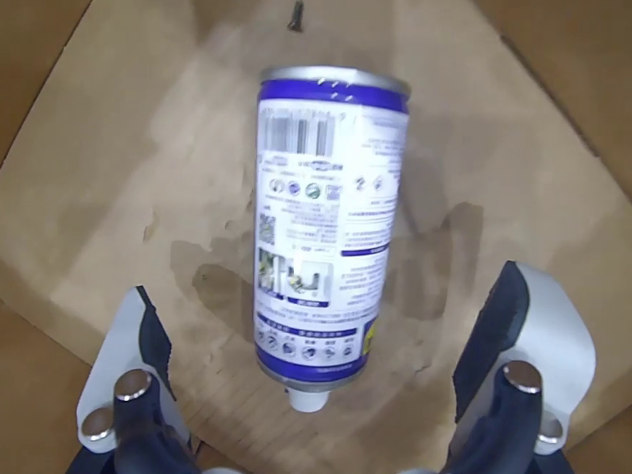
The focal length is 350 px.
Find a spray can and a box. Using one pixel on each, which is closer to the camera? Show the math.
Spray can: pixel (327, 209), depth ≈ 9.4 cm
Box: pixel (29, 87), depth ≈ 12.4 cm
Comparison: 9.4 < 12.4
Closer to the camera: spray can
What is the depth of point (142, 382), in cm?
8.1
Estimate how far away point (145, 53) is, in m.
0.126
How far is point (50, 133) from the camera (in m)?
0.135
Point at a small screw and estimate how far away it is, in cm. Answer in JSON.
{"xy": [298, 15], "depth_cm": 12.0}
